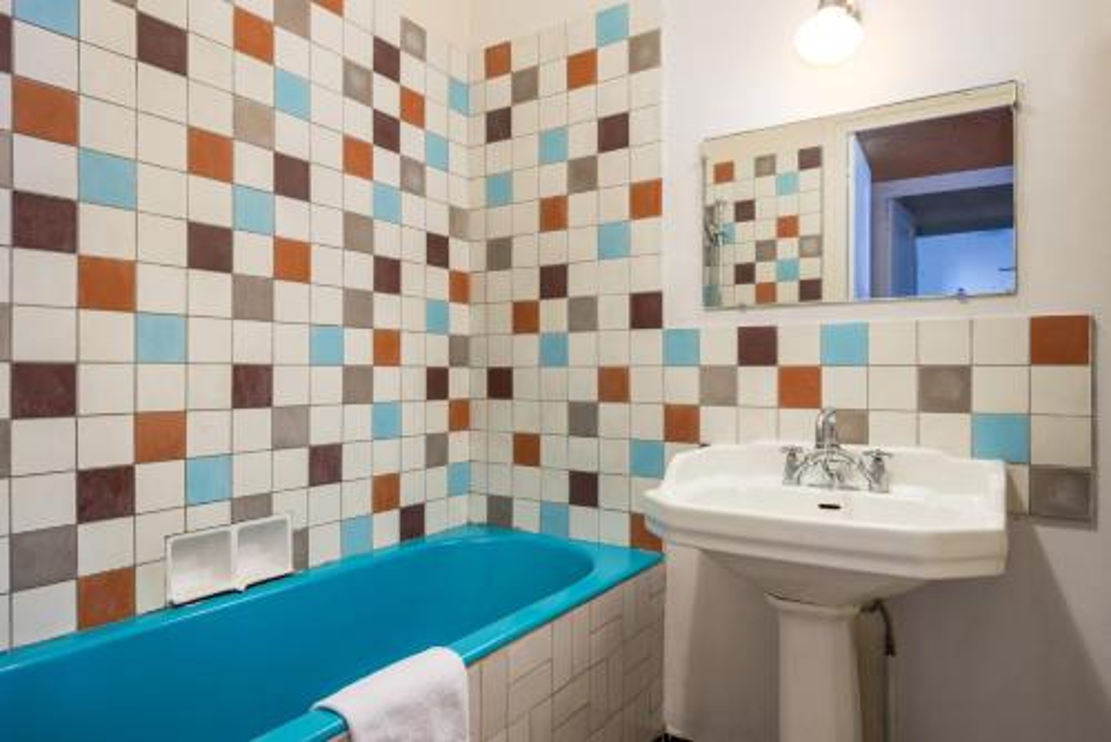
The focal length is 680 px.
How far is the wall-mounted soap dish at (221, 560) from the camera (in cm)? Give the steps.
Edge pixels: (165, 572), (293, 547)
True span ≈ 27.3 cm
Apparent span = √((293 − 165)² + (572 − 547)²) = 130 px
Distance from the camera = focal length × true span ÷ apparent span = 680 × 27.3 ÷ 130 = 142.8 cm
